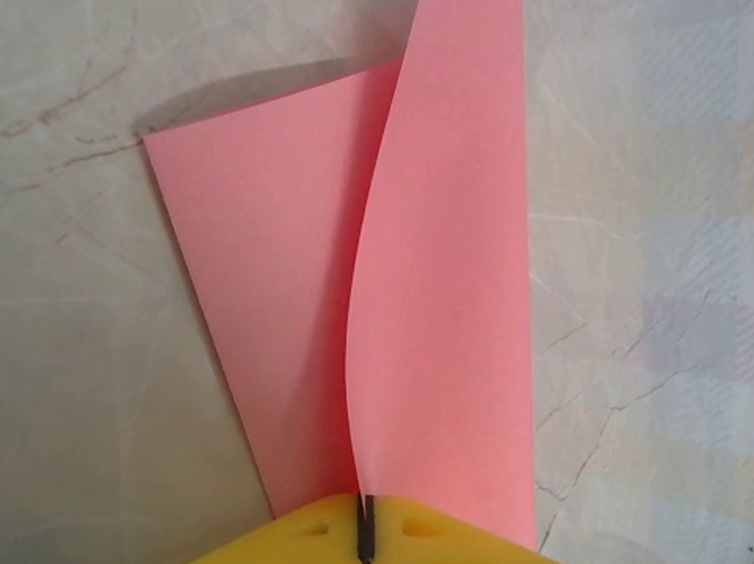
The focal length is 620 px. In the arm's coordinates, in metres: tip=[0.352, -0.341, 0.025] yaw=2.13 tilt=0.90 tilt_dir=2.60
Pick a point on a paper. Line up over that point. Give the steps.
Paper: pixel (383, 343)
Where the gripper would land: (342, 521)
Offset right in the picture ≈ 0.006 m
Offset up in the picture ≈ 0.028 m
Picture right, in the arm's axes = (cos(yaw), sin(yaw)) = (cos(2.13), sin(2.13)) = (-0.531, 0.848)
Picture up, in the arm's axes = (-sin(yaw), cos(yaw)) = (-0.848, -0.531)
Move = offset right × picture right + offset up × picture up = 0.006 × (-0.531, 0.848) + 0.028 × (-0.848, -0.531) = (-0.027, -0.010) m
Target = tip + move = (0.352, -0.341) + (-0.027, -0.010) = (0.325, -0.351) m
Distance to move = √((-0.027)² + (-0.010)²) = 0.029 m
Lined up before moving (within 0.02 m)? 0.029 ≥ 0.02, so no
